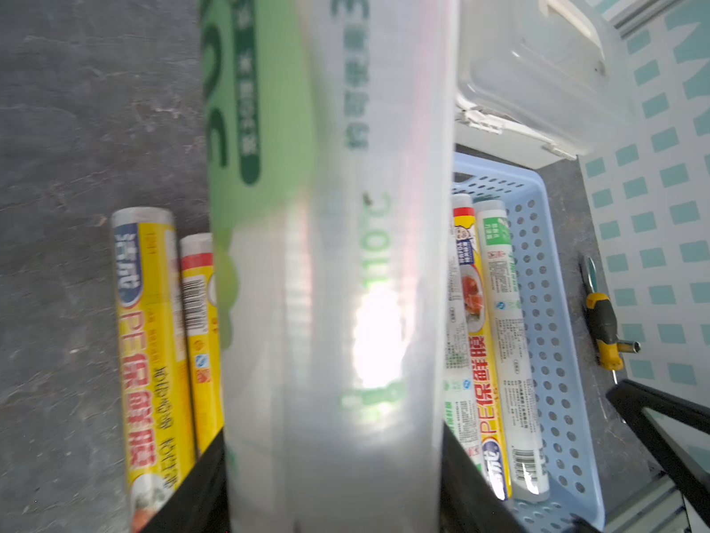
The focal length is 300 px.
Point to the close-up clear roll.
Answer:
[335,276]

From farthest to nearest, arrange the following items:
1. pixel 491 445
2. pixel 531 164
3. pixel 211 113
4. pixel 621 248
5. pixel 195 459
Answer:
pixel 621 248
pixel 531 164
pixel 491 445
pixel 195 459
pixel 211 113

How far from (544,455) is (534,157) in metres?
0.364

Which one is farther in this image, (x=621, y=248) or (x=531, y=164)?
(x=621, y=248)

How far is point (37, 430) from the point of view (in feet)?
0.596

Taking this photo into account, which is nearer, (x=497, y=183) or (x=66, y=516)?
(x=66, y=516)

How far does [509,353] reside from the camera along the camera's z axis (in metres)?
0.343

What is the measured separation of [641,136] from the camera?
57.3 centimetres

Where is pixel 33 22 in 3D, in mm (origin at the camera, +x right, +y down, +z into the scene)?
(-259, -184, 213)

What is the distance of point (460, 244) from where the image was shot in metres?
0.344

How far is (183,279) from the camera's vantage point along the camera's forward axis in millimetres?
216

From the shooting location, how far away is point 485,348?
331mm

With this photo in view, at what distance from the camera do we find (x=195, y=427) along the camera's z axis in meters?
0.207

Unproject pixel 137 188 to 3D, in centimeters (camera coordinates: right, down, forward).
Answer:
(-18.1, -6.1, 23.1)

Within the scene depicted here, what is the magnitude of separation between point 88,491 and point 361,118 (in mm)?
285

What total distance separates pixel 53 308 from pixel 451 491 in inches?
10.56

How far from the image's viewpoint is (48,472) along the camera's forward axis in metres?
0.182

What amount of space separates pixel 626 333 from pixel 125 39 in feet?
2.770
